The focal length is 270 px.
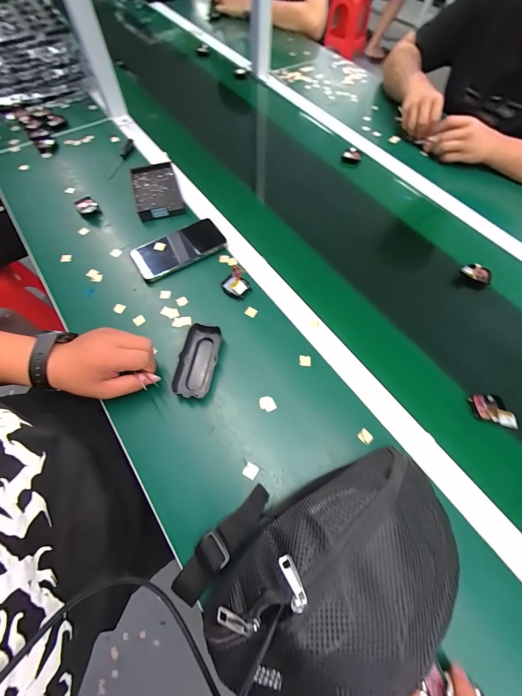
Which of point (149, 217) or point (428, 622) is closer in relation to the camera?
point (428, 622)

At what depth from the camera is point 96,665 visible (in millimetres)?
777

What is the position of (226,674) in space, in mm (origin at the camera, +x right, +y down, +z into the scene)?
(-29, 276, 232)

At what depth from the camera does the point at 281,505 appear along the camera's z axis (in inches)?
12.57

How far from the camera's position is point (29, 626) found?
0.651 ft

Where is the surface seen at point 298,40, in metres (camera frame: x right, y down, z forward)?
(0.132, -1.086, 0.969)

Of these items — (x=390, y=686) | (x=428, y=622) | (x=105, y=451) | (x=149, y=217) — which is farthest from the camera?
(x=149, y=217)

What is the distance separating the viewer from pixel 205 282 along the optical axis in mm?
470

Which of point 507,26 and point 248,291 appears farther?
point 507,26

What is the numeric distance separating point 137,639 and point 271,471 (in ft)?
3.02

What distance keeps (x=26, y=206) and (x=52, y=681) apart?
68.0cm

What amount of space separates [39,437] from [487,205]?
3.338 feet

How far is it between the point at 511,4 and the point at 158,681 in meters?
1.89

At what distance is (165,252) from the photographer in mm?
498

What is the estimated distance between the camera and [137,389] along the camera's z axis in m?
0.36

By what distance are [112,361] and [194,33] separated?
1.25m

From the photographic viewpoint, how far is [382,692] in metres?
0.21

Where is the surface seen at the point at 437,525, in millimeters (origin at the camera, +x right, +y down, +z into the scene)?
(177, 178, 275)

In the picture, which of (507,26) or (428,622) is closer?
(428,622)

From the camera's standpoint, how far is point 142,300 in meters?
0.46

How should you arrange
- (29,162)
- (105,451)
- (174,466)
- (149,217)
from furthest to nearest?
(29,162) → (149,217) → (105,451) → (174,466)

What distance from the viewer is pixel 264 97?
0.82 meters

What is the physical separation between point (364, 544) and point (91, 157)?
0.88 metres
